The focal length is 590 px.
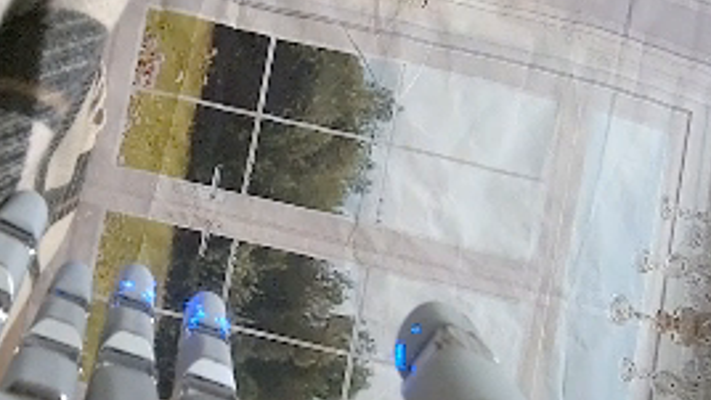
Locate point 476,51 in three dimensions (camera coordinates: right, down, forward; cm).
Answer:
(10.6, -13.0, 66.3)

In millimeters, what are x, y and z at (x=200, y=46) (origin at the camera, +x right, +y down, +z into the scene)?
(-153, -139, 579)

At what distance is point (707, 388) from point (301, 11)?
0.524 meters

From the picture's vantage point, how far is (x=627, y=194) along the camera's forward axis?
0.695m

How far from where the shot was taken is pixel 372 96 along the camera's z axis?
623 millimetres

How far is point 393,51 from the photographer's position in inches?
25.07

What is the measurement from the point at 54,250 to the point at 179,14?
9.70 inches

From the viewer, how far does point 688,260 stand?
710 mm

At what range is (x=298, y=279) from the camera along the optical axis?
569 mm

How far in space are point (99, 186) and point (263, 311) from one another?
0.192 m

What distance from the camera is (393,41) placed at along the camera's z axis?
63.9 centimetres

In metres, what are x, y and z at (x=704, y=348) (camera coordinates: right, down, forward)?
(0.327, 0.143, 0.692)

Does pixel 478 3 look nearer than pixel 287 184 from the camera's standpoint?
No

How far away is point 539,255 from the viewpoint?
65.1 cm

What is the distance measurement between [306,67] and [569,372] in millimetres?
376

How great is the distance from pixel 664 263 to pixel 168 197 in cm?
50.0

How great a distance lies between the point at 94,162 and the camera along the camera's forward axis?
1.731ft

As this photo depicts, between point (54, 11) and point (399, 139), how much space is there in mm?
456

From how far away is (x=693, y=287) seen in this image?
70.5 centimetres

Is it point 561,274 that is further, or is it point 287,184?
point 561,274
